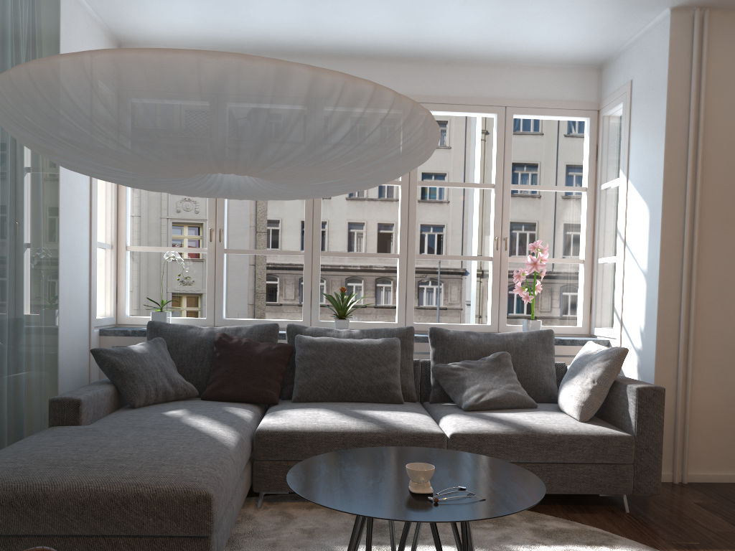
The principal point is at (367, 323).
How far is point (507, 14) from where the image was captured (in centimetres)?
383

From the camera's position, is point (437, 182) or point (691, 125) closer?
point (691, 125)

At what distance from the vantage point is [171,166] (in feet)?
6.36

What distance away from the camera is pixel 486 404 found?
141 inches

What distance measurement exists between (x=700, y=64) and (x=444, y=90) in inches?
64.9

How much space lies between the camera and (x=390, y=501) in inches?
72.8

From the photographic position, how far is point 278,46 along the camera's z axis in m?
4.41

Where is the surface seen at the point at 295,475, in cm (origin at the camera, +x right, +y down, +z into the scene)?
(-24, 50, 210)

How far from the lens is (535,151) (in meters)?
52.7

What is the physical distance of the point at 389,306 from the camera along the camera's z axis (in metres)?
58.7

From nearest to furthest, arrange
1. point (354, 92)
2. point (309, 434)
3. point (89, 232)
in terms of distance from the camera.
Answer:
point (354, 92) → point (309, 434) → point (89, 232)

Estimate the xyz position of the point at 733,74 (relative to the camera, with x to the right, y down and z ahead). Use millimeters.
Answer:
(2154, -1464, 3732)

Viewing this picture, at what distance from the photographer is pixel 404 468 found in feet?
7.25

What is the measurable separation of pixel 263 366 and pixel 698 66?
3098mm

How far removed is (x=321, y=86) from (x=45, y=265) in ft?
7.92

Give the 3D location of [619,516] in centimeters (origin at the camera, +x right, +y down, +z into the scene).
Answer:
(126, 97, 317)

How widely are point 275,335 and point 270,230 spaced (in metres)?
58.1

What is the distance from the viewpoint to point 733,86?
147 inches

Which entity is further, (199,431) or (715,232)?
(715,232)

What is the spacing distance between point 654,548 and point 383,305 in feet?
184

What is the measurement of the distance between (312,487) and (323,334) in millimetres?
2092

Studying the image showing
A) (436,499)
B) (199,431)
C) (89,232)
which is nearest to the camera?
(436,499)
